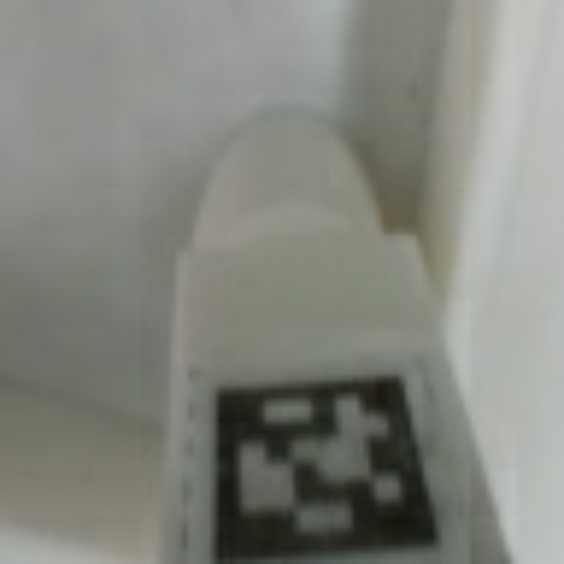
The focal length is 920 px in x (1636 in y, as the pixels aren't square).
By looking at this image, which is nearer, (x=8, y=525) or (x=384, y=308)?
(x=384, y=308)

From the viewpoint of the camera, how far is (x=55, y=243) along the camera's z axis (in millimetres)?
153

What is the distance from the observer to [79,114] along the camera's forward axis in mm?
149

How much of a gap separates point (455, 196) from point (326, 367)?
0.149 ft

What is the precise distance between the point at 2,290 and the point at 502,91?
83 millimetres

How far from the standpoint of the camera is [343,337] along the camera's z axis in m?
0.095

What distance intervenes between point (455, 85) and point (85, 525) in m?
0.067

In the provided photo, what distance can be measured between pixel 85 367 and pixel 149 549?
0.026 metres

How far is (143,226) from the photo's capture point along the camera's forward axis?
0.502ft

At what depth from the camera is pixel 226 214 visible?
0.137 meters

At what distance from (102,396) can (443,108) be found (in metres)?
0.063

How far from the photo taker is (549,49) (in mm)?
123

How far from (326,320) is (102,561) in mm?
55

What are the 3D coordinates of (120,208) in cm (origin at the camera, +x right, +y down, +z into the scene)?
(-2.6, -0.7, 15.2)

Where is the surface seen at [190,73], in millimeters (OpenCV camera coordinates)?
(-14, -19, 148)

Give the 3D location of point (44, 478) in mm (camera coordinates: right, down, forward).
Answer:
(-37, 17, 144)

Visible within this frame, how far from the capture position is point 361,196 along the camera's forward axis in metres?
0.140

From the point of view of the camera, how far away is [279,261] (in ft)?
0.342

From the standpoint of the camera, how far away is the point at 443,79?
0.146 meters
